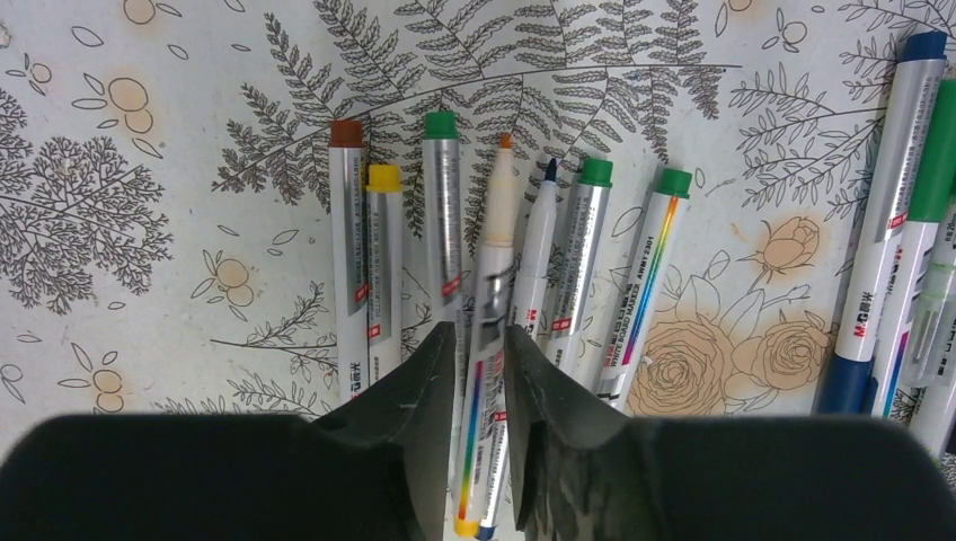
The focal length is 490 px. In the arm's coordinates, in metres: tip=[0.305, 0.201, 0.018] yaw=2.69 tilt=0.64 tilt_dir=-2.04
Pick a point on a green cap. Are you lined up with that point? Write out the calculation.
Green cap: at (930, 194)
Spot straight below the gripper: (479, 328)
Gap right in the image ≈ 0.138 m
Gap up in the image ≈ 0.041 m
Image right, in the arm's axes = (cos(yaw), sin(yaw)) = (cos(2.69), sin(2.69)) = (-0.900, 0.436)
Image up, in the arm's axes = (-sin(yaw), cos(yaw)) = (-0.436, -0.900)
Move = gap right × image right + gap up × image up = 0.138 × (-0.900, 0.436) + 0.041 × (-0.436, -0.900) = (-0.142, 0.023) m
New position = tip + move = (0.305, 0.201) + (-0.142, 0.023) = (0.163, 0.224) m
Distance to move = √((-0.142)² + 0.023²) = 0.144 m
Lined up (within 0.02 m)? 0.144 ≥ 0.02, so no
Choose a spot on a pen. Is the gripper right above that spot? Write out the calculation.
Pen: at (921, 64)
Spot straight below the gripper: (479, 328)
Gap right in the image ≈ 0.128 m
Gap up in the image ≈ 0.079 m
Image right, in the arm's axes = (cos(yaw), sin(yaw)) = (cos(2.69), sin(2.69)) = (-0.900, 0.436)
Image up, in the arm's axes = (-sin(yaw), cos(yaw)) = (-0.436, -0.900)
Move = gap right × image right + gap up × image up = 0.128 × (-0.900, 0.436) + 0.079 × (-0.436, -0.900) = (-0.150, -0.015) m
New position = tip + move = (0.305, 0.201) + (-0.150, -0.015) = (0.155, 0.186) m
Distance to move = √((-0.150)² + (-0.015)²) = 0.151 m
Lined up (within 0.02 m)? 0.151 ≥ 0.02, so no
